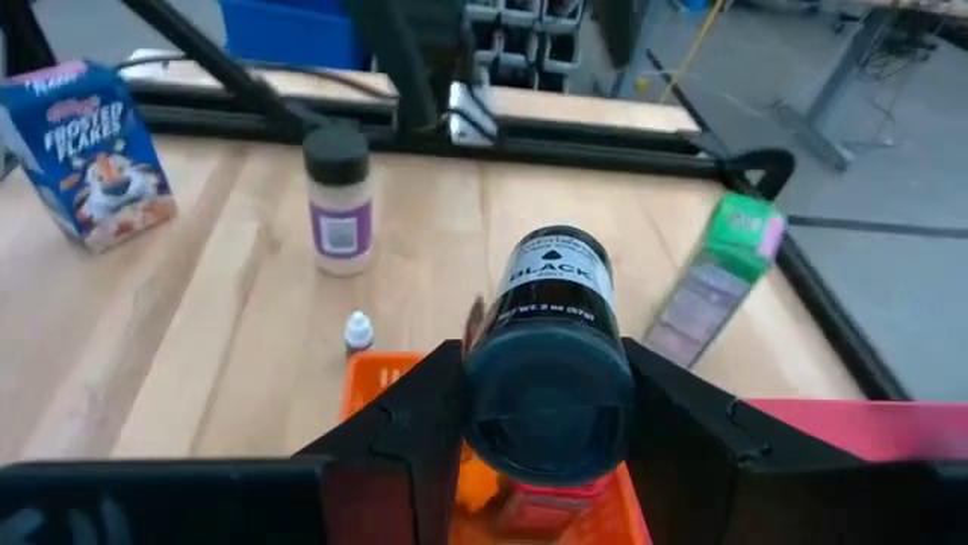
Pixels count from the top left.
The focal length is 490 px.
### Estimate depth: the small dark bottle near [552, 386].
Approximately 8.9 centimetres.

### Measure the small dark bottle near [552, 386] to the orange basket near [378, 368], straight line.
Approximately 22.1 centimetres.

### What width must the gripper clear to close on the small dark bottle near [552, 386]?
Approximately 2.8 centimetres.

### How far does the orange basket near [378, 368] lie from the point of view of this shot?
Approximately 29.2 centimetres.

